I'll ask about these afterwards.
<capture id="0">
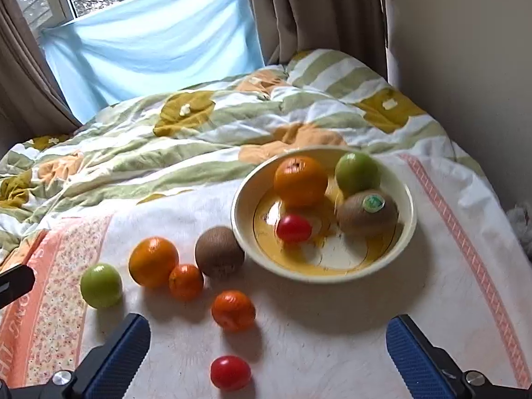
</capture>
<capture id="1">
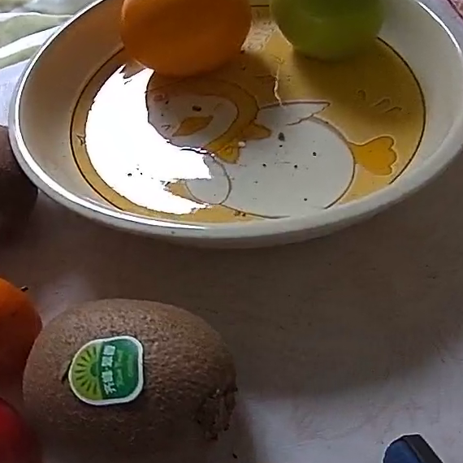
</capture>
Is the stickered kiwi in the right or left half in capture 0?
right

